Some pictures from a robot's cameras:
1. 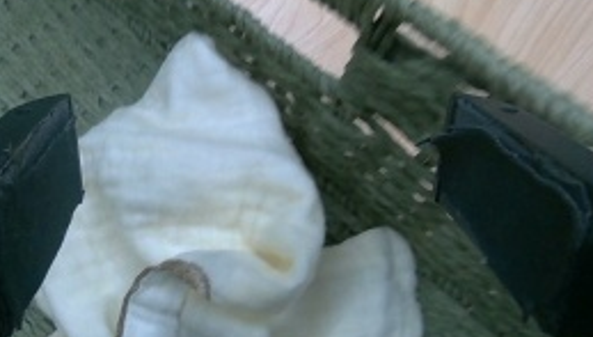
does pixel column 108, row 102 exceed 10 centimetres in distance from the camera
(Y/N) Y
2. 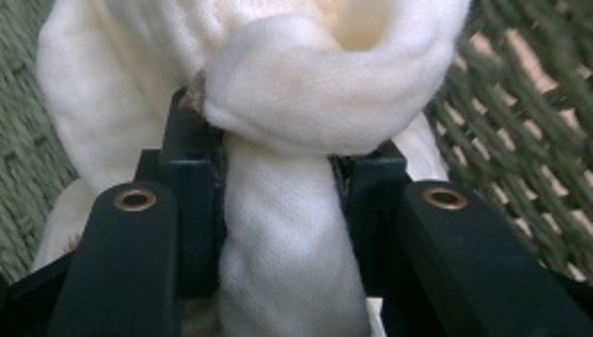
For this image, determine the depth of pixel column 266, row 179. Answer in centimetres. 8.4
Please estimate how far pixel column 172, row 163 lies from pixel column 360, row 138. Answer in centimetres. 3.1
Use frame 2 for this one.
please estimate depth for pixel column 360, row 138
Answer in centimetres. 8.2
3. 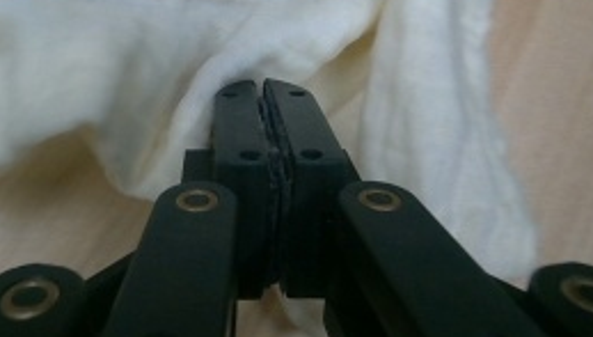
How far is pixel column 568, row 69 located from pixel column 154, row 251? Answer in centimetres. 12.2
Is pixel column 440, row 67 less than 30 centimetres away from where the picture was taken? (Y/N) Y
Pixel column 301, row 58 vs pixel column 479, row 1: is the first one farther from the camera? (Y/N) N
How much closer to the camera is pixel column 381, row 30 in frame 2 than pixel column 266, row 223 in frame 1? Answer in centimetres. 8.7
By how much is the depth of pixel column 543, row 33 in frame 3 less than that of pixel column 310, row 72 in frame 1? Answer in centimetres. 2.9
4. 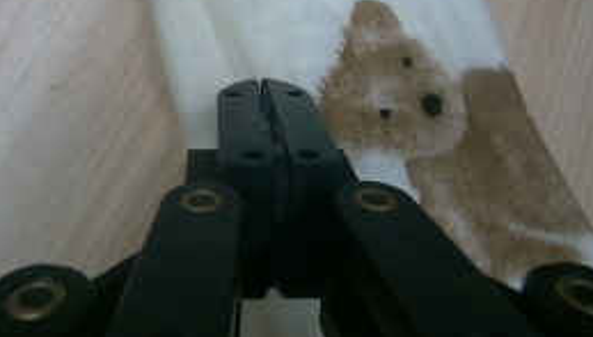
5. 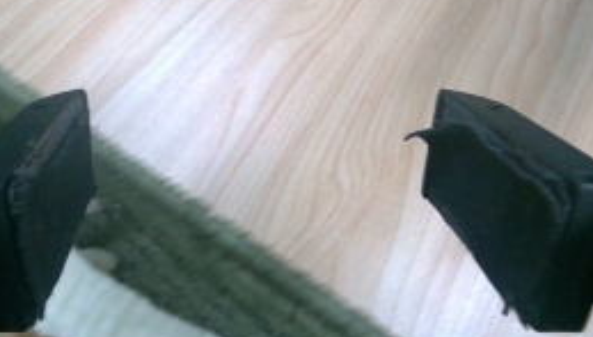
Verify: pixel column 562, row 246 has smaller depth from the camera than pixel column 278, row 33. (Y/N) Y
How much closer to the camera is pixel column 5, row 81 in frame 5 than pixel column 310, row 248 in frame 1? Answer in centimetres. 2.9
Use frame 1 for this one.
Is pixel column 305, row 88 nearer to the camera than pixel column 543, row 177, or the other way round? pixel column 543, row 177
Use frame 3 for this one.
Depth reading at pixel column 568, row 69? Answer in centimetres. 13.9
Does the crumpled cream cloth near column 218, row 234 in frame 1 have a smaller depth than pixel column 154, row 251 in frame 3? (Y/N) N
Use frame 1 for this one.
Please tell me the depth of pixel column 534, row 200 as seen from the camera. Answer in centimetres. 8.2
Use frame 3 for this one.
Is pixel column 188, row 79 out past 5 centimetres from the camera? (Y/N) Y
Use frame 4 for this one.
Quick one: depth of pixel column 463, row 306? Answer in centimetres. 5.9
